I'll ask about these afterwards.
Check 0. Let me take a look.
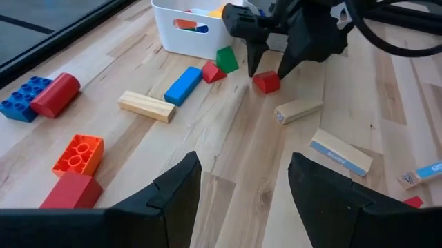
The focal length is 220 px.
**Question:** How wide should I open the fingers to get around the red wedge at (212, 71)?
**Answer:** 33 millimetres

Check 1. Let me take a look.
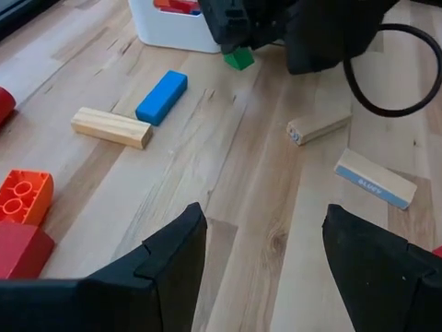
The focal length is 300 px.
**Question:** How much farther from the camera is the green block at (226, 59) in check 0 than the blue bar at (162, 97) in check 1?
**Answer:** 57 millimetres

